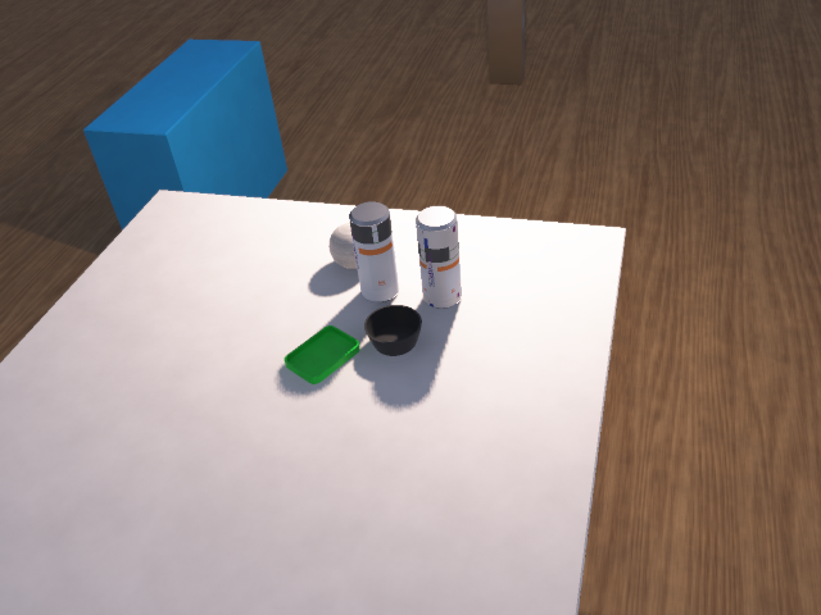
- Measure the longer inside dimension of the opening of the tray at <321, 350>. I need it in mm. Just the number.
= 79
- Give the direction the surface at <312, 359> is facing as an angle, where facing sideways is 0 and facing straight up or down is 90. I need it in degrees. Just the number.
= 90
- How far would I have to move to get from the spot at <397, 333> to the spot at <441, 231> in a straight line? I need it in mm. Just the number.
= 148
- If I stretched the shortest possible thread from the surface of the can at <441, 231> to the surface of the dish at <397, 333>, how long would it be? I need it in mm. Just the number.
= 39
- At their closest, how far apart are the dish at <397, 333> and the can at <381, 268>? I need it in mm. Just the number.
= 41
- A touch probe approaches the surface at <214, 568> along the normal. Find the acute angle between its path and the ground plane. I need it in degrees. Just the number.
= 90
